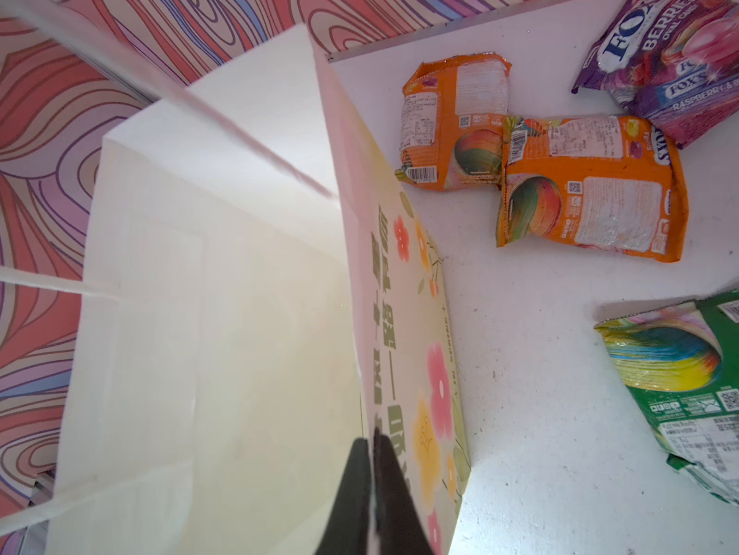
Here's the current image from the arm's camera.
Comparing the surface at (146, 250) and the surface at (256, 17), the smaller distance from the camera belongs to the surface at (146, 250).
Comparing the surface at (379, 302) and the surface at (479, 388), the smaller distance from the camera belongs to the surface at (379, 302).
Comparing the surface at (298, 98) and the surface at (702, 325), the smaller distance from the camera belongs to the surface at (298, 98).
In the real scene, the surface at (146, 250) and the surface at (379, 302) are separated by 0.13 meters, point to point.
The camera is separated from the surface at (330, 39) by 0.50 meters.
